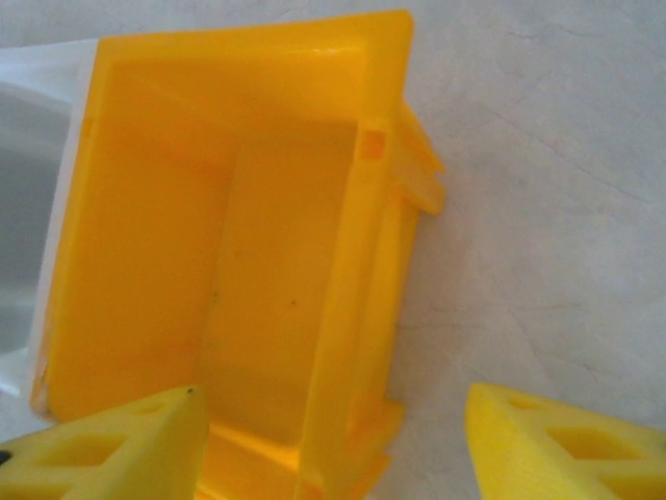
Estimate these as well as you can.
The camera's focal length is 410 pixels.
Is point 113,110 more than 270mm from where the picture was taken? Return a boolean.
false

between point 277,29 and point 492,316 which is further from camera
point 492,316

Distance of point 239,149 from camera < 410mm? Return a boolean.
true

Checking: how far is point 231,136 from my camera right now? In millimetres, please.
201mm

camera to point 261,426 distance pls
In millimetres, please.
196mm

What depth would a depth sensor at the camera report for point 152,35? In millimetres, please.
142mm

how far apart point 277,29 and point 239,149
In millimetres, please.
95mm

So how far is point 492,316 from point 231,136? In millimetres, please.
145mm

